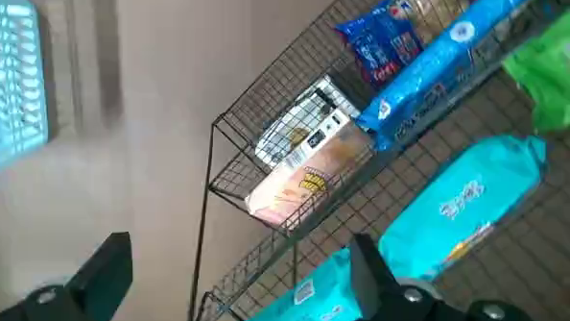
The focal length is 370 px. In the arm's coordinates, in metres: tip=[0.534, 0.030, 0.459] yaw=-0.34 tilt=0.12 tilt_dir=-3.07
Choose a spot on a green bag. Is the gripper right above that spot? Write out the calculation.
Green bag: at (540, 66)
Where the gripper would land: (289, 94)
Gap right in the image ≈ 0.150 m
Gap up in the image ≈ 0.067 m
Image right, in the arm's axes = (cos(yaw), sin(yaw)) = (cos(-0.34), sin(-0.34)) = (0.943, -0.333)
Image up, in the arm's axes = (-sin(yaw), cos(yaw)) = (0.333, 0.943)
Move = gap right × image right + gap up × image up = 0.150 × (0.943, -0.333) + 0.067 × (0.333, 0.943) = (0.164, 0.013) m
Target = tip + move = (0.534, 0.030) + (0.164, 0.013) = (0.698, 0.043) m
Length of the move = √(0.164² + 0.013²) = 0.165 m
Lined up (within 0.02 m)? 0.165 ≥ 0.02, so no
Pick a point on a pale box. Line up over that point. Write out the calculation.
Pale box: at (307, 162)
Where the gripper would land: (289, 94)
Gap right in the image ≈ 0.028 m
Gap up in the image ≈ -0.049 m
Image right, in the arm's axes = (cos(yaw), sin(yaw)) = (cos(-0.34), sin(-0.34)) = (0.943, -0.333)
Image up, in the arm's axes = (-sin(yaw), cos(yaw)) = (0.333, 0.943)
Move = gap right × image right + gap up × image up = 0.028 × (0.943, -0.333) + (-0.049) × (0.333, 0.943) = (0.010, -0.056) m
Target = tip + move = (0.534, 0.030) + (0.010, -0.056) = (0.544, -0.026) m
Length of the move = √(0.010² + (-0.056)²) = 0.057 m
Lined up before moving (within 0.02 m)? 0.057 ≥ 0.02, so no
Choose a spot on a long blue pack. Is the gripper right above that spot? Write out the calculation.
Long blue pack: at (456, 42)
Where the gripper would land: (289, 94)
Gap right in the image ≈ 0.176 m
Gap up in the image ≈ 0.080 m
Image right, in the arm's axes = (cos(yaw), sin(yaw)) = (cos(-0.34), sin(-0.34)) = (0.943, -0.333)
Image up, in the arm's axes = (-sin(yaw), cos(yaw)) = (0.333, 0.943)
Move = gap right × image right + gap up × image up = 0.176 × (0.943, -0.333) + 0.080 × (0.333, 0.943) = (0.193, 0.017) m
Target = tip + move = (0.534, 0.030) + (0.193, 0.017) = (0.727, 0.047) m
Length of the move = √(0.193² + 0.017²) = 0.194 m
Lined up (within 0.02 m)? 0.194 ≥ 0.02, so no
